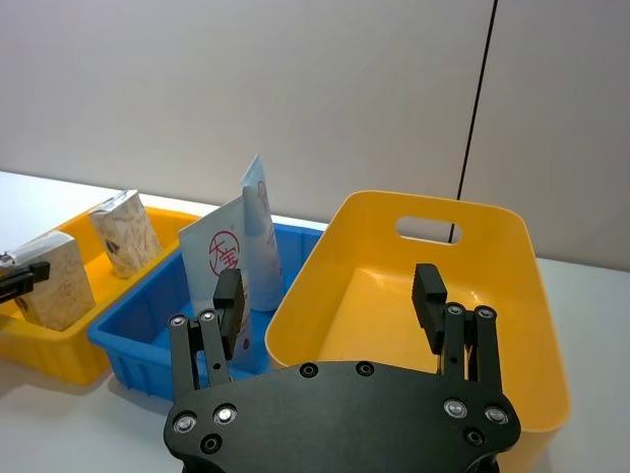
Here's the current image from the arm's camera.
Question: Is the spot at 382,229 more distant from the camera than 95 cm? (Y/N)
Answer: N

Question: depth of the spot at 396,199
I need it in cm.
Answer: 43.1 cm

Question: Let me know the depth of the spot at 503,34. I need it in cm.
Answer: 41.7 cm

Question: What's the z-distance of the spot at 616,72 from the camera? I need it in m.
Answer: 0.399 m

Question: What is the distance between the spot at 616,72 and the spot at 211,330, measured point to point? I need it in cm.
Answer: 46.8 cm

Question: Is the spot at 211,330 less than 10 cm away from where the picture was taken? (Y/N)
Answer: N

